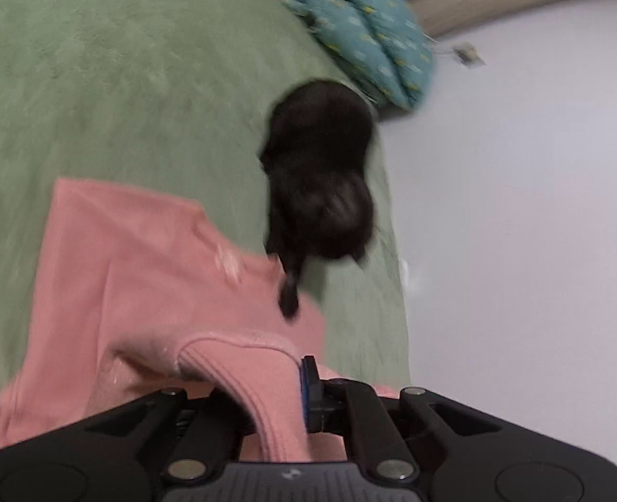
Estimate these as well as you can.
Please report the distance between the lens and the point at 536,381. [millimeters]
Approximately 664 millimeters

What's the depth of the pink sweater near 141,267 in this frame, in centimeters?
Approximately 33.4 centimeters

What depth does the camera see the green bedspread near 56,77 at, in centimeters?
Approximately 29.3 centimeters

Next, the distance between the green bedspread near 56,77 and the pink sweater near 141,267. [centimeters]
Approximately 24.9 centimeters

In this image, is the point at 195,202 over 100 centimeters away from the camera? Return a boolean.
False

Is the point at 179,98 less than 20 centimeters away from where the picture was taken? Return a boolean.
False

